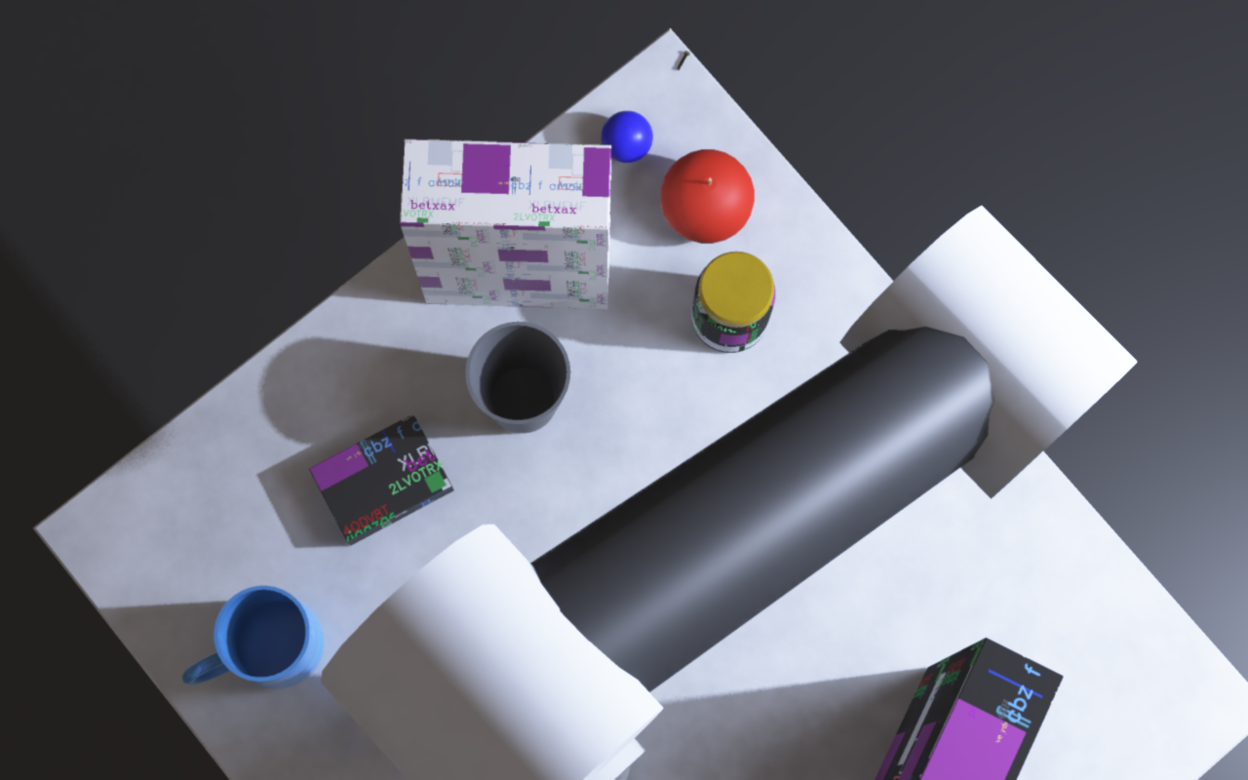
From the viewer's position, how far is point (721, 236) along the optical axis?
1700mm

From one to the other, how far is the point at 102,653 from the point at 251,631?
2.658ft

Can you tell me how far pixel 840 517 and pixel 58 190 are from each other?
1.726 metres

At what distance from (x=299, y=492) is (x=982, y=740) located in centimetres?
59.6

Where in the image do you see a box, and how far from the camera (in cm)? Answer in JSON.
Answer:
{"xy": [508, 222], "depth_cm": 150.1}

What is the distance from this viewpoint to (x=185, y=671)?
1.604m

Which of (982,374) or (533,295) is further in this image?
(533,295)

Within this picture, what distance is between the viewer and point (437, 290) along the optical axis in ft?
5.525

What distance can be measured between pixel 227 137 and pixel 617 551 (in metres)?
1.689

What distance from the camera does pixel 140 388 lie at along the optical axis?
8.131 ft

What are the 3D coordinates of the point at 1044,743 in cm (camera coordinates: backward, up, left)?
(-166.3, -27.7, -33.0)

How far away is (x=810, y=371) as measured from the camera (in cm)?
172.2

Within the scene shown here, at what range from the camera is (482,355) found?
164.1 cm

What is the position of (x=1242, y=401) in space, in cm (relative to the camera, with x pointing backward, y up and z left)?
(-248.8, -1.3, -72.5)

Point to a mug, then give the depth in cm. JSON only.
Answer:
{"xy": [262, 641], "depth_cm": 166.9}

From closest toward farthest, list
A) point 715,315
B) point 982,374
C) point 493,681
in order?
point 493,681 < point 982,374 < point 715,315

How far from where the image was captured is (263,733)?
1.658 meters

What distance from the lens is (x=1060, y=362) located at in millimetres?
1063

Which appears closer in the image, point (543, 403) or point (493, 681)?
point (493, 681)
